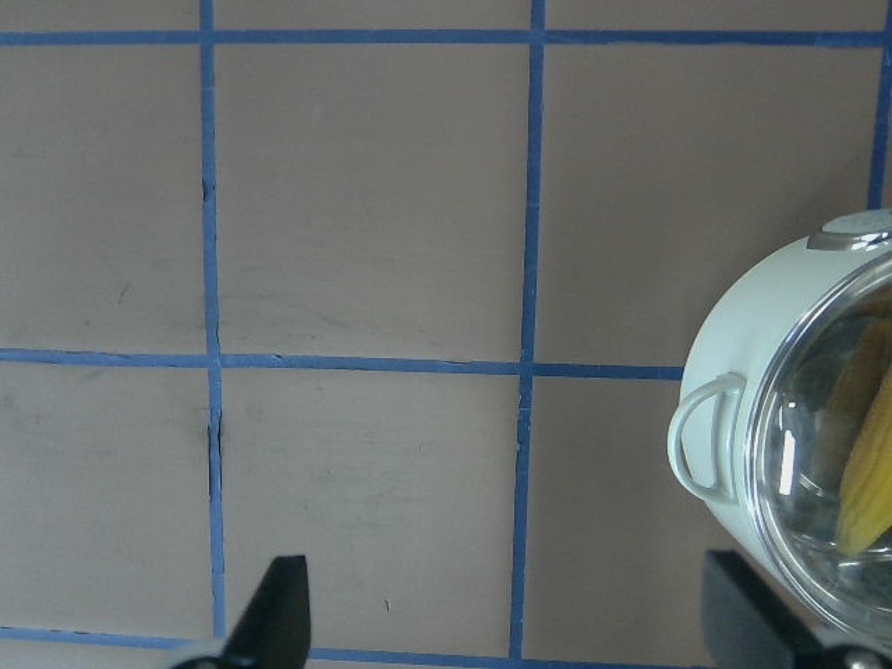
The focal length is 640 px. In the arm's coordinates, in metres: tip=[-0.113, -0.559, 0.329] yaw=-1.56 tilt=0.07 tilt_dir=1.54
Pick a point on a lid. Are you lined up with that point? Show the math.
Lid: at (818, 460)
Spot straight below the gripper: (495, 368)
Offset right in the picture ≈ 0.218 m
Offset up in the picture ≈ -0.058 m
Picture right, in the arm's axes = (cos(yaw), sin(yaw)) = (cos(-1.56), sin(-1.56)) = (0.011, -1.000)
Picture up, in the arm's axes = (-sin(yaw), cos(yaw)) = (1.000, 0.011)
Move = offset right * picture right + offset up * picture up = 0.218 * (0.011, -1.000) + (-0.058) * (1.000, 0.011) = (-0.056, -0.219) m
Target = tip + move = (-0.113, -0.559) + (-0.056, -0.219) = (-0.169, -0.778) m
Distance to move = sqrt((-0.056)^2 + (-0.219)^2) = 0.226 m
Lined up (within 0.02 m)? 0.226 >= 0.02, so no
